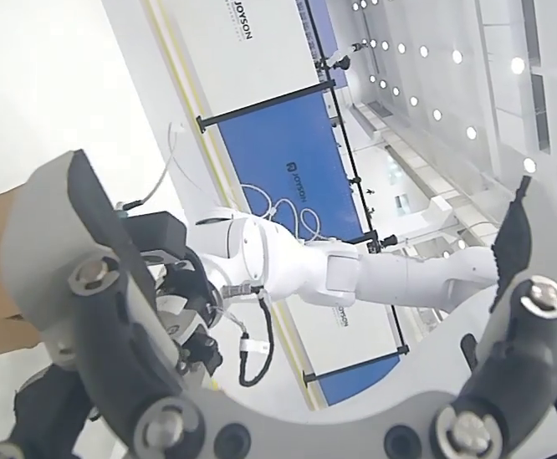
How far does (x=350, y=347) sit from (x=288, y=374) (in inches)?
30.41

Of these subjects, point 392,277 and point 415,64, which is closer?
point 392,277

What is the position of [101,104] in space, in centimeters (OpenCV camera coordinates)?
(-29.4, -20.7, 66.5)

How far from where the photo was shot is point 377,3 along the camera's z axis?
6738mm

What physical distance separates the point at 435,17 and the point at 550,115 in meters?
2.75

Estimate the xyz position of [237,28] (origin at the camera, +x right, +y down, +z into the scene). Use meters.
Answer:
(-0.333, -1.538, 2.930)

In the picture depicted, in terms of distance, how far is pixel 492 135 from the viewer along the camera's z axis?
597.9 cm

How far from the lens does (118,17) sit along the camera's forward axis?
89.31 inches

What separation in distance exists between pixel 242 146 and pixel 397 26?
5244 millimetres

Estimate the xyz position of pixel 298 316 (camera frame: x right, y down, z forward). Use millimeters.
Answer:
(212, 860, 4198)

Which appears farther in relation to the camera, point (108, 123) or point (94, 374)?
point (108, 123)

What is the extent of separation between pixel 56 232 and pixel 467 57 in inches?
282.38

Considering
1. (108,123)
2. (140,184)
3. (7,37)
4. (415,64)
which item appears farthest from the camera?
(415,64)

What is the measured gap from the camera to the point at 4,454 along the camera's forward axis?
7.7cm

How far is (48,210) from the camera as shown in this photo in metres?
0.09

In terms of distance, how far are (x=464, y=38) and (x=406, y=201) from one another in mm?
2833

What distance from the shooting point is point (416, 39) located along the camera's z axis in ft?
22.43

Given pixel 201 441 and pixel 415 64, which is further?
pixel 415 64

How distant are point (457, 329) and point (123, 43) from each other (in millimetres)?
2387

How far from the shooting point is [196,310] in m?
0.37

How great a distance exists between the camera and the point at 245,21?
289.7 cm

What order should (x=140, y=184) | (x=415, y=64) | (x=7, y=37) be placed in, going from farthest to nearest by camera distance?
(x=415, y=64)
(x=140, y=184)
(x=7, y=37)

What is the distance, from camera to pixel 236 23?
114.66 inches
